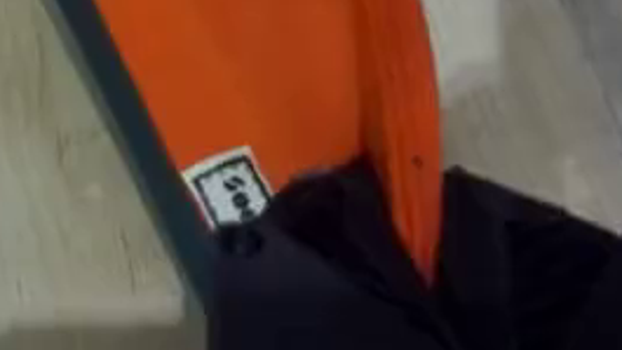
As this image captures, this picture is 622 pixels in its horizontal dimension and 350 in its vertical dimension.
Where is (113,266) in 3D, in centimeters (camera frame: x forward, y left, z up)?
(27.1, 6.3, -3.0)

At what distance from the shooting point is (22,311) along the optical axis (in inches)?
10.38

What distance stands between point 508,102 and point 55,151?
15.5cm

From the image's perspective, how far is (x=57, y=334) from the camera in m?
0.26

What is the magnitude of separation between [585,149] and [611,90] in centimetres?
2.4

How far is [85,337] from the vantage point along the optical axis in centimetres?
26.4

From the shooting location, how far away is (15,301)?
26.5cm

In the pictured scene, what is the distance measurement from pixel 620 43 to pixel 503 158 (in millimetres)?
62

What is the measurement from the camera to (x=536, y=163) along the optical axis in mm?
296

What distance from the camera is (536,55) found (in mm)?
308

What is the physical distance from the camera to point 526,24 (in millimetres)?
312

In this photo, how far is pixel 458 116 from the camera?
0.30 m

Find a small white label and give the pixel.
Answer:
(228,191)

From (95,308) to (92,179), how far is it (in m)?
0.04

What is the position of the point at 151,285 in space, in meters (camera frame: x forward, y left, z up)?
(0.271, 0.051, -0.035)
